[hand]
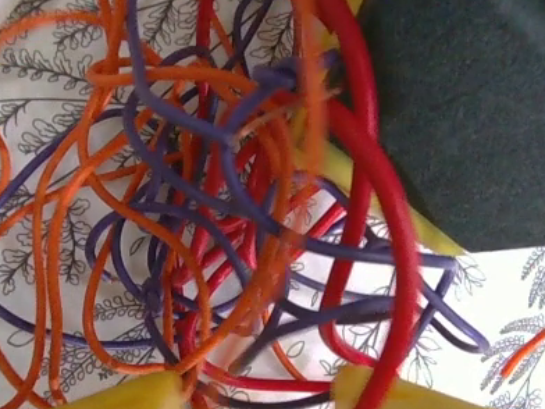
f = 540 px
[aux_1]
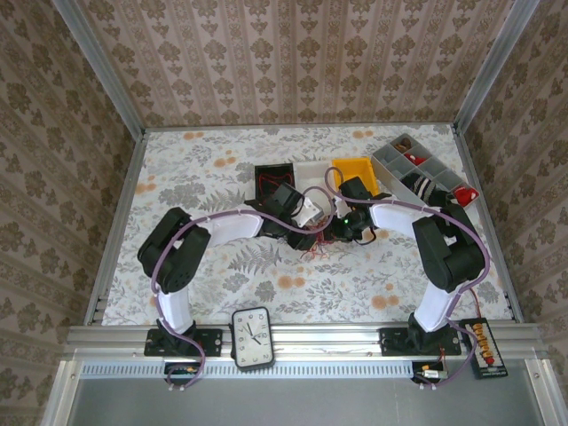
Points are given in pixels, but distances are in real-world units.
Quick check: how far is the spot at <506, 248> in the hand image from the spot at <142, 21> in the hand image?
around 3.6 inches
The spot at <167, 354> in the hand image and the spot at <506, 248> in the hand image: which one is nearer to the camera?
the spot at <506, 248> in the hand image
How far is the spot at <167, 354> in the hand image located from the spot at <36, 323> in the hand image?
around 1.1 inches
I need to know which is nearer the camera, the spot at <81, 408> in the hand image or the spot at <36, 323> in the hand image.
the spot at <81, 408> in the hand image
